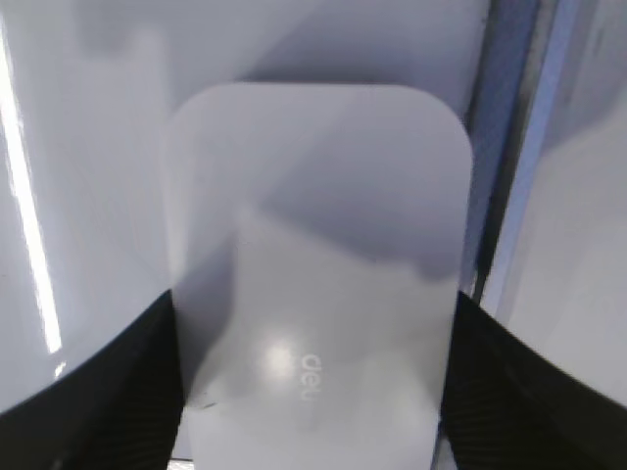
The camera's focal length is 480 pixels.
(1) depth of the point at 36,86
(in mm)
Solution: 120 mm
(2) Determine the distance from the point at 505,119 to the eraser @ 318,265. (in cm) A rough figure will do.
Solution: 6 cm
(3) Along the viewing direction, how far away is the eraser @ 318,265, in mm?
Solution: 98 mm
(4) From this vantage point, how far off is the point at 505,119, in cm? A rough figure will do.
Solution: 12 cm
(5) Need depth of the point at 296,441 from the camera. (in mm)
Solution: 114 mm
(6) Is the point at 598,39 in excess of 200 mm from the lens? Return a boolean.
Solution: false
